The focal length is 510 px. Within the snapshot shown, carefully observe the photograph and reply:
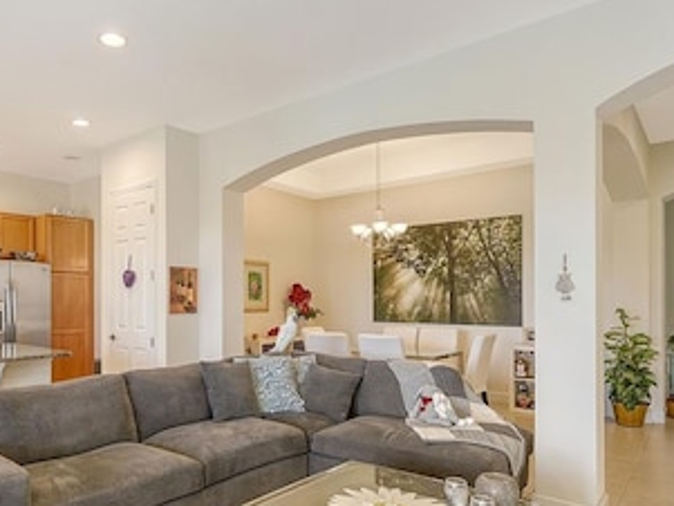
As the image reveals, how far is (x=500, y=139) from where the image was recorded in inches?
266

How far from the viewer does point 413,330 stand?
729 centimetres

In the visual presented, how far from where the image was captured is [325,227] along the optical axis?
27.8ft

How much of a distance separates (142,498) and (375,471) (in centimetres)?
117

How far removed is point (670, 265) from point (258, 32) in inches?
295

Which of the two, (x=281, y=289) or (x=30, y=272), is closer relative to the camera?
(x=30, y=272)

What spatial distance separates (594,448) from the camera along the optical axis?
3133 millimetres

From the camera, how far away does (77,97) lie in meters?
3.81

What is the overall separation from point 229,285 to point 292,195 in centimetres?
356

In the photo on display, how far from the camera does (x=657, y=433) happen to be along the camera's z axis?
546cm

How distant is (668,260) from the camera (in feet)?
27.9

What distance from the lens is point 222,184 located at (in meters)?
4.71

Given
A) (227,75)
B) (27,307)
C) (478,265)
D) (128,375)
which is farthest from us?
(478,265)

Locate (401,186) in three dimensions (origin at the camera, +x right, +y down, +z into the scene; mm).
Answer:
(810, -925, 7847)

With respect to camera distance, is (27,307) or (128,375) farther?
(27,307)

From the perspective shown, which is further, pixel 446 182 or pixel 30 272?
pixel 446 182

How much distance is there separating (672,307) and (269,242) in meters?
5.79

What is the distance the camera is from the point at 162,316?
14.6ft

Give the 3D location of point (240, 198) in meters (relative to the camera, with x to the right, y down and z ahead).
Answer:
(-1.00, -0.53, 4.97)

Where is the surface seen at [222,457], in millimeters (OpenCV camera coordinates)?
(-657, 1148, 2694)

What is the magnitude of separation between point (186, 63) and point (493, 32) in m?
1.97

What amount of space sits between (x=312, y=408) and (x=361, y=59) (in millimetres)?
2491

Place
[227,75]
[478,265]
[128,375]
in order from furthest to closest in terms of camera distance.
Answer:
[478,265], [227,75], [128,375]
